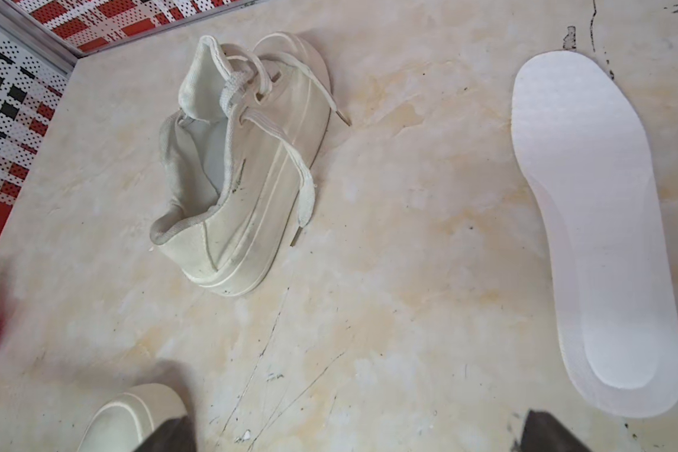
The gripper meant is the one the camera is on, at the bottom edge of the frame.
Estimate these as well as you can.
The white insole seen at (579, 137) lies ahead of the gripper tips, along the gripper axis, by 22.2 cm.
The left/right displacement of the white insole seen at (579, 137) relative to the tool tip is 16.1 cm right.
